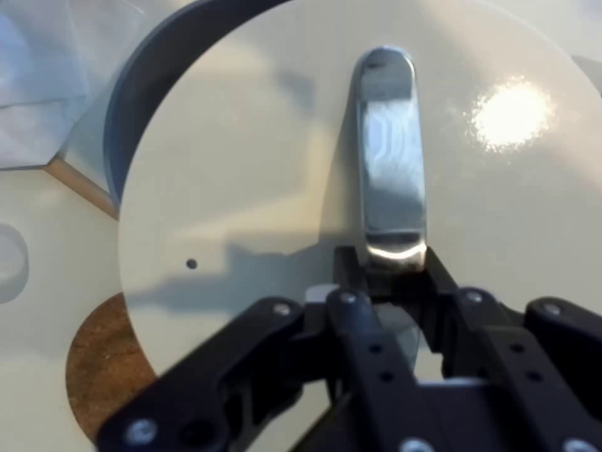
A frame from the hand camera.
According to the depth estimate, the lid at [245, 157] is 0.178 meters from the camera.
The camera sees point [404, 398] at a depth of 0.081 meters.
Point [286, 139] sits 0.177 meters from the camera.
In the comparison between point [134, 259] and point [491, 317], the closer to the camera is point [491, 317].
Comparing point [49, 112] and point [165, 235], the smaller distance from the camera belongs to point [165, 235].
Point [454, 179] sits 0.181 meters from the camera.
